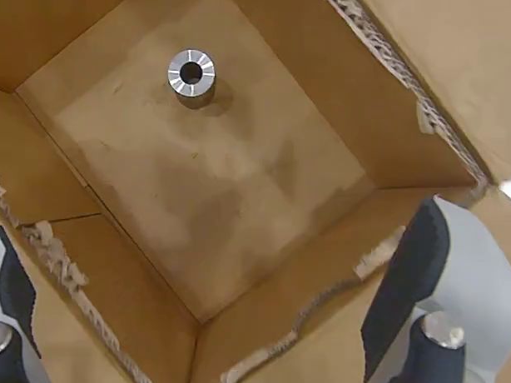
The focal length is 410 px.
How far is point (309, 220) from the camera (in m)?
0.378
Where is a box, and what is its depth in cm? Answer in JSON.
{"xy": [409, 1], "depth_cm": 21.8}
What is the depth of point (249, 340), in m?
0.265
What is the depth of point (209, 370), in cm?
26.7
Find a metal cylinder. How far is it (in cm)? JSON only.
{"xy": [191, 71], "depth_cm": 34.1}
